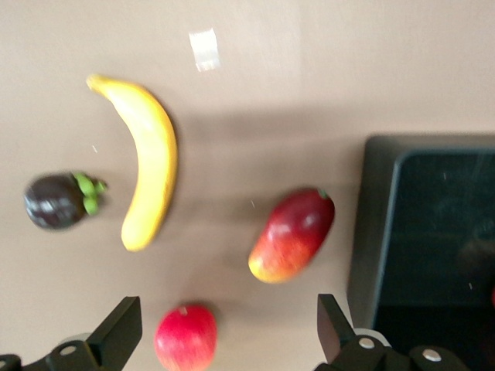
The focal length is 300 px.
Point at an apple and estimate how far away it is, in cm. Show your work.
Pixel: (186, 331)
Opposite edges: (155, 337), (216, 337)
Size in the image = 216 - 155 = 61 px
True size: about 7.4 cm
Distance = focal length * true size / size in the image = 300 * 7.4 / 61 = 36.4 cm
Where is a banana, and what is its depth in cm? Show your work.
Pixel: (145, 116)
Opposite edges: (124, 81), (158, 231)
Size in the image = sqrt((158 - 124)^2 + (231 - 81)^2) = 154 px
True size: about 16.1 cm
Distance = focal length * true size / size in the image = 300 * 16.1 / 154 = 31.4 cm
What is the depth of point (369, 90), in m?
0.29
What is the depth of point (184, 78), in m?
0.30
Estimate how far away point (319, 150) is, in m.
0.32
